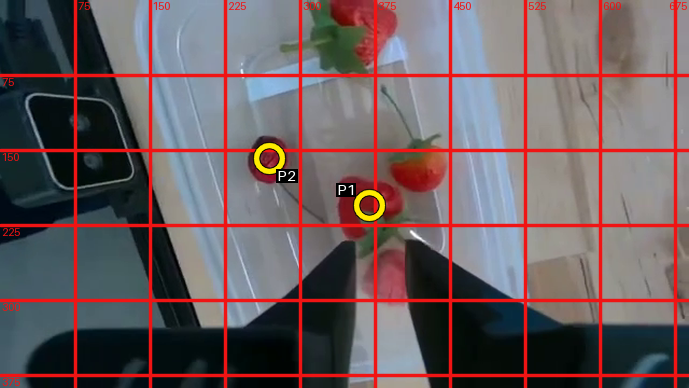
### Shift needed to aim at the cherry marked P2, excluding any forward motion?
left: 0.052 m, up: 0.011 m

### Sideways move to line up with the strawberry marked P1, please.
left: 0.002 m

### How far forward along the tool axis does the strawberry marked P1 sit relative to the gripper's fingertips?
0.059 m

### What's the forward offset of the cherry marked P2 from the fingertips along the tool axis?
0.076 m

